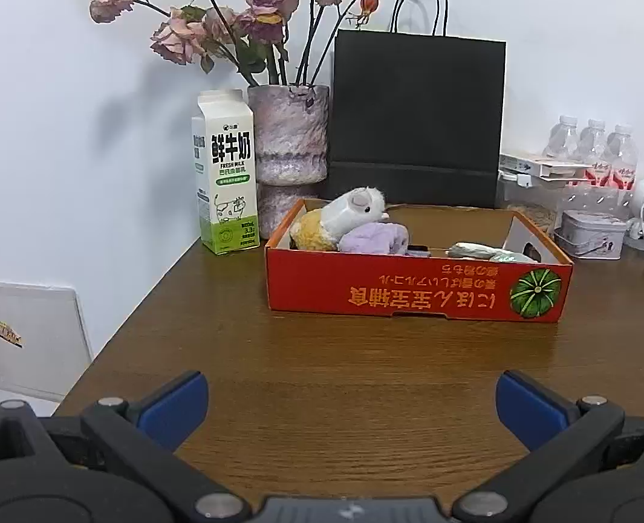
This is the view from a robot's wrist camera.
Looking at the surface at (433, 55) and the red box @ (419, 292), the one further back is the surface at (433, 55).
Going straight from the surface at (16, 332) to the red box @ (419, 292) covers 98.8 cm.
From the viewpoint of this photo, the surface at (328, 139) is 65.4 cm away.
